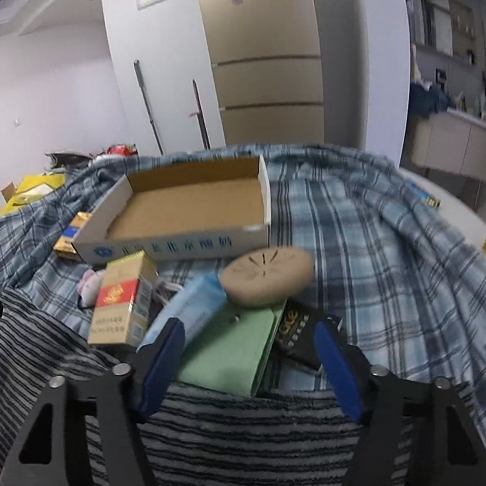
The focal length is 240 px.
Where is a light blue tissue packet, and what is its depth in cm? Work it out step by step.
Position in the image: (201, 297)
Opposite edges: (166, 304), (199, 333)
Size in the image = √((199 - 166)² + (333 - 304)²) = 44 px
Physical size ≈ 3.0 cm
Distance from the camera = focal length · physical size / size in the image = 240 · 3.0 / 44 = 16.4 cm
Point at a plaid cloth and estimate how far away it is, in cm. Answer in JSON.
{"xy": [428, 308], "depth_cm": 17.6}
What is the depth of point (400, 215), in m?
0.227
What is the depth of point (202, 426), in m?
0.108
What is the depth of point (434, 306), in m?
0.172
